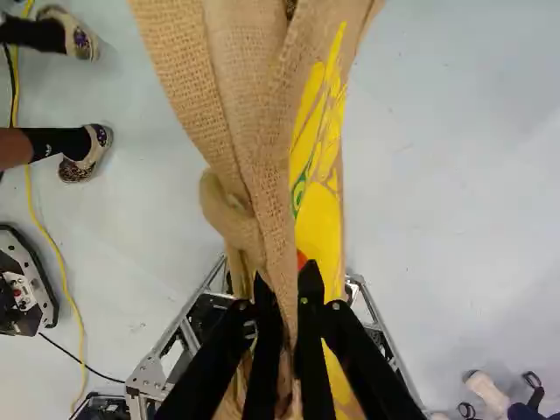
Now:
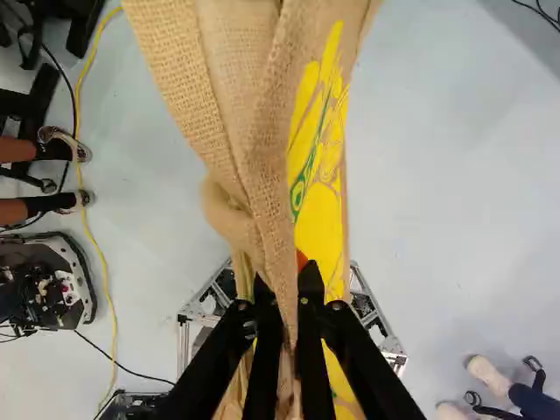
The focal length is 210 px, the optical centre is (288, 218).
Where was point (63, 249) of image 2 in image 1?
[11, 247]
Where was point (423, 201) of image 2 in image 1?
[446, 209]
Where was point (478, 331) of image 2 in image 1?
[483, 348]
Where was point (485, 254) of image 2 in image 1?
[505, 270]
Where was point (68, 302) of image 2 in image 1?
[22, 307]
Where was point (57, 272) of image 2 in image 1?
[5, 274]
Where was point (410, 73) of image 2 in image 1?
[453, 46]
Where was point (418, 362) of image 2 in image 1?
[417, 375]
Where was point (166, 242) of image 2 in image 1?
[135, 242]
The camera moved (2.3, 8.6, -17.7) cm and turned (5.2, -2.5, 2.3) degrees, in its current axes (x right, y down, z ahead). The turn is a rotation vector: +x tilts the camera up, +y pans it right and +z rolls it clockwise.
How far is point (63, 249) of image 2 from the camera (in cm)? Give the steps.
Match in image 1: (11, 247)
Lens distortion: too large to triangulate
Estimated depth ≈ 105.4 cm
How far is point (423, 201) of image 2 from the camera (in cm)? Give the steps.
Match in image 1: (446, 209)
Lens distortion: small
With the camera's turn undone = (446, 209) rotated by (-5.2, 2.5, -2.3) degrees = (461, 221)
Disparity in x = 461 - 423 = 38 px
Pixels from centre = 461 - 288 = 173 px
Depth = (focal length × move right - pixels from centre × move ahead) / disparity = (210 × 2.3 - 173 × (-17.7)) / 38 = (483 - (-3062.1)) / 38 = 3545.1 / 38 = 93.3 cm
